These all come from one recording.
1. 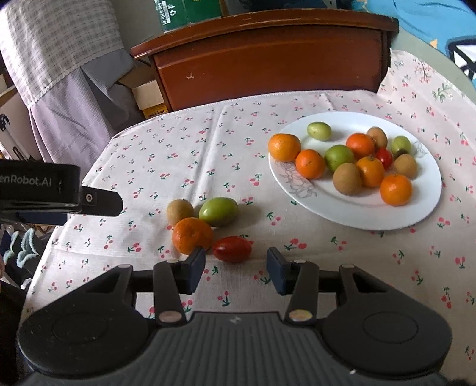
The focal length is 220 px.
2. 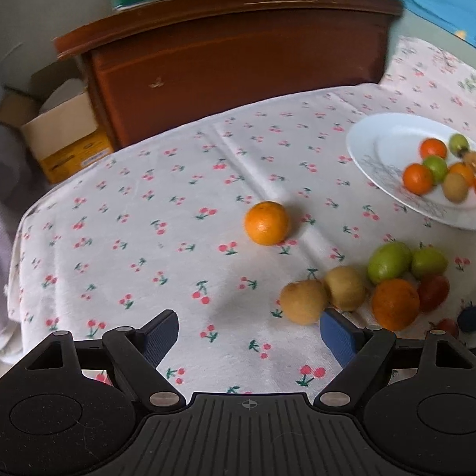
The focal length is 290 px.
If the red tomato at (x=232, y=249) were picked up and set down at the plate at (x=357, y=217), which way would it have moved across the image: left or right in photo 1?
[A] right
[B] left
[A]
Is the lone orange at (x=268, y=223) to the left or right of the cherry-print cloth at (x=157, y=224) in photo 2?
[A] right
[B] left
[A]
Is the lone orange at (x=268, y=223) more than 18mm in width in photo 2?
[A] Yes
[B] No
[A]
